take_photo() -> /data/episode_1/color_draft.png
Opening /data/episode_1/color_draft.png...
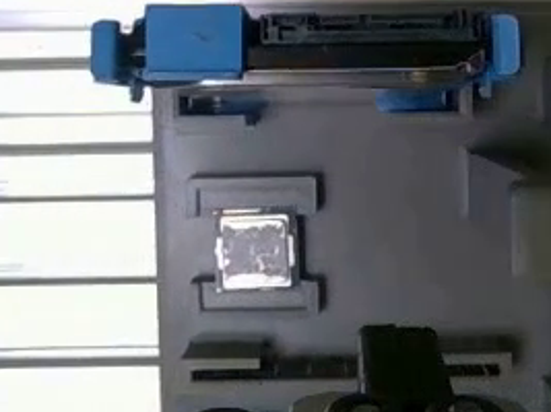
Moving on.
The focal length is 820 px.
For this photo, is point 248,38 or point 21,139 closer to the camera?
Of point 248,38 and point 21,139, the shallower in depth is point 248,38.
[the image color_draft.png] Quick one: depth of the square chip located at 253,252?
The square chip located at 253,252 sits 0.364 meters from the camera.
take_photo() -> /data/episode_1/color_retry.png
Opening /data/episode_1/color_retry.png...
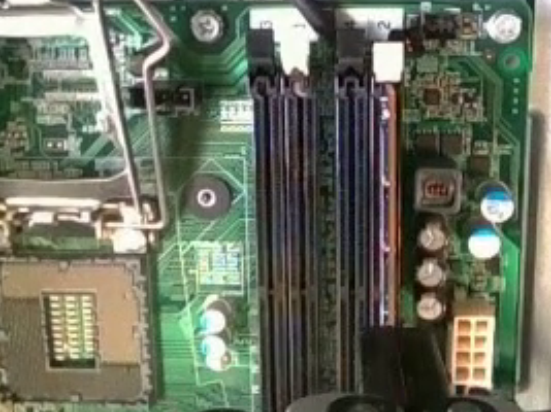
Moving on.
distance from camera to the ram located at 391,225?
The camera sees the ram located at 391,225 at a depth of 0.195 meters.
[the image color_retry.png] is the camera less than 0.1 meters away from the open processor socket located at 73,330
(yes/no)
No
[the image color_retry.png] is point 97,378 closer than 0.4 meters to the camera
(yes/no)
Yes
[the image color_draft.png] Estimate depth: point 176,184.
Along the camera's viewing axis, point 176,184 is 0.372 meters out.
